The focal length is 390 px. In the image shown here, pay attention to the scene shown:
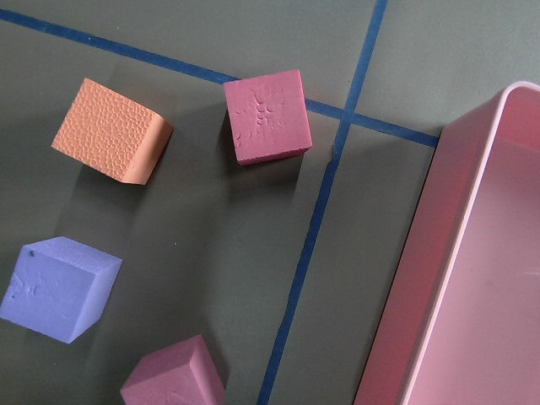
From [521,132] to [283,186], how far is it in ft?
0.69

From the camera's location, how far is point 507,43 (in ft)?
1.18

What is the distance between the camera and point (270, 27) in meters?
0.35

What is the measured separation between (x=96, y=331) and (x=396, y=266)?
0.28 meters

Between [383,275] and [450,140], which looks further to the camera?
[383,275]

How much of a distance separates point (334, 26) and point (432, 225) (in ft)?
0.65

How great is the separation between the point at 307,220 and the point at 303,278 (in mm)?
53

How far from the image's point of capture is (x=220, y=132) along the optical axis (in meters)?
0.35

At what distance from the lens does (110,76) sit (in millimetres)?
352

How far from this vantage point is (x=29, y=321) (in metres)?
0.30

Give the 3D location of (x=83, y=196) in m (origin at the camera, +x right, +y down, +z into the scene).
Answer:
(-0.171, -0.005, 0.354)

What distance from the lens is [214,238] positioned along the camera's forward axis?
358 millimetres

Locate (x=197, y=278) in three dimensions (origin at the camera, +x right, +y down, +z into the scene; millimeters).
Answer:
(-68, 71, 358)

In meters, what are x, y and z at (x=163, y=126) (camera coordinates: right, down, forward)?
(-0.089, -0.062, 0.324)

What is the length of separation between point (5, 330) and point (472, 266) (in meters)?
0.43

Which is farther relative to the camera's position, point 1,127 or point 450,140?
point 1,127

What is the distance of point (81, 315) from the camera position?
0.30 metres

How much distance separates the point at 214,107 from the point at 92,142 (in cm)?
11.1

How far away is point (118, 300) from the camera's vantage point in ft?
1.17

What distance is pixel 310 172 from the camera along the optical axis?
35.8 centimetres
